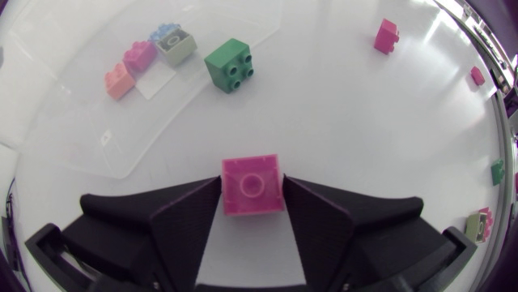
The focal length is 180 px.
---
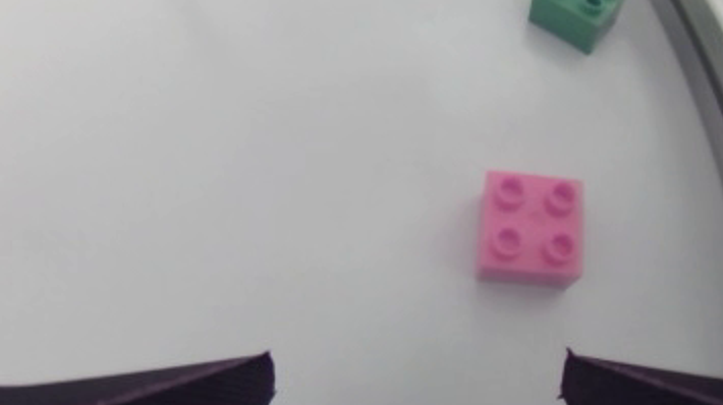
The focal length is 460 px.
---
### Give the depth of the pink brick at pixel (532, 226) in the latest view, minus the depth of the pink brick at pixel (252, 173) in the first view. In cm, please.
4.1 centimetres

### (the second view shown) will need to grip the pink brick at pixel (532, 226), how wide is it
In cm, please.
roughly 3.2 centimetres

